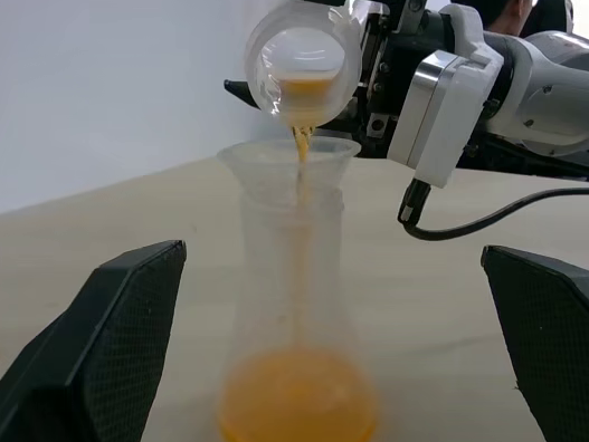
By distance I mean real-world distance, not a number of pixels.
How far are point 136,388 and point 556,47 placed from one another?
0.812 ft

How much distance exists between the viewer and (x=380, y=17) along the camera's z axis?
0.205m

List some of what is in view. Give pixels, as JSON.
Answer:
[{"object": "bottle", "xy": [295, 296]}, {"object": "thin orange stream", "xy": [302, 145]}]

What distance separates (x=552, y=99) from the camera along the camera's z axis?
21.6 centimetres

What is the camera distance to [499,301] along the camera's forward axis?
9.4cm

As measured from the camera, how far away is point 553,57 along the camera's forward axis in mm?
216

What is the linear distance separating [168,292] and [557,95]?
214 mm

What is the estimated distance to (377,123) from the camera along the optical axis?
217mm

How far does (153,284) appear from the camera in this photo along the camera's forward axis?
0.081 m

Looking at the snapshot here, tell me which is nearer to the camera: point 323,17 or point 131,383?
point 131,383

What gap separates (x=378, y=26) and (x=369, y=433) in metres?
0.208

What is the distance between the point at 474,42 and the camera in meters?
0.188

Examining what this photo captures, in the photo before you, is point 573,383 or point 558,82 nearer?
point 573,383

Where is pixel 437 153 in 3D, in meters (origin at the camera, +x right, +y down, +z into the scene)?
(0.057, -0.027, 0.174)

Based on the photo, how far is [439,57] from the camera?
0.567ft

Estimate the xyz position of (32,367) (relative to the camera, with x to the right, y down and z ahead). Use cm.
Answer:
(-3.4, 1.9, 5.8)
